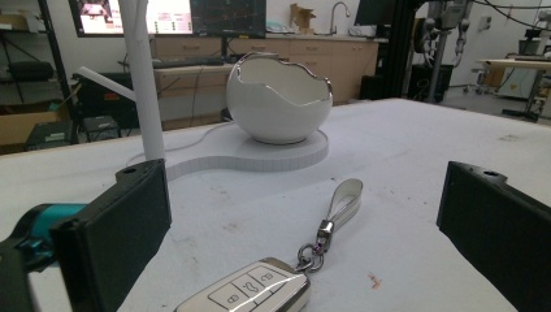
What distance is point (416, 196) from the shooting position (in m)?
0.269

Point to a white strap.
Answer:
(345, 198)

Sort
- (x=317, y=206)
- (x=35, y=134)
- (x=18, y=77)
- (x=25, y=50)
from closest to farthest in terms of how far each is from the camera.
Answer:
(x=317, y=206) < (x=35, y=134) < (x=18, y=77) < (x=25, y=50)

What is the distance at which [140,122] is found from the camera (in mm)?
279

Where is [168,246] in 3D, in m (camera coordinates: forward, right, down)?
(0.195, -0.075, 0.063)

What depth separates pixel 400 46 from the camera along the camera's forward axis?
2.301 m

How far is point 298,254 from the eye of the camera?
185 millimetres

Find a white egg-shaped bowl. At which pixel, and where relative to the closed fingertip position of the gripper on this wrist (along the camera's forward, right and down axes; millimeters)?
[280, 98], offset (194, -5, -71)

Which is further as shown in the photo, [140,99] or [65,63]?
[65,63]

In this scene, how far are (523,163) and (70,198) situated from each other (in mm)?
509

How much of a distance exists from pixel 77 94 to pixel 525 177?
9.224 ft

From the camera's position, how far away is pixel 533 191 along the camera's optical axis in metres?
0.284

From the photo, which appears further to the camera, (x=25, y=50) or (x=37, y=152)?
(x=25, y=50)

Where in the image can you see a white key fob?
[251,294]

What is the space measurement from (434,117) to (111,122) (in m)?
1.623

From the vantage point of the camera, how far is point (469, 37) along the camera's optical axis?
432.7cm

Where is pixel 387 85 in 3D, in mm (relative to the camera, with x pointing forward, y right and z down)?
(2466, 984, -623)

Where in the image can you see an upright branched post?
[143, 78]

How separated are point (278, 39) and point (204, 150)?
2.710 meters

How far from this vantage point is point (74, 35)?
2.438m

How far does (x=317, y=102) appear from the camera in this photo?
1.054 feet
